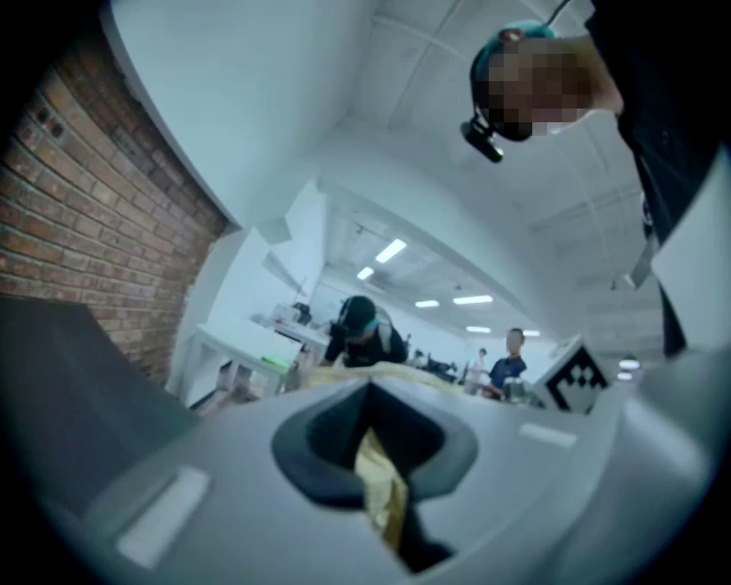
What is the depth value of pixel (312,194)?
128.1 cm
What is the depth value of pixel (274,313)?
213.5 cm
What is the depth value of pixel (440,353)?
523.7 cm
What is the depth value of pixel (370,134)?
136.8 cm
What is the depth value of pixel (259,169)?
78.0 cm
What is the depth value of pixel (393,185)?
137.6 cm
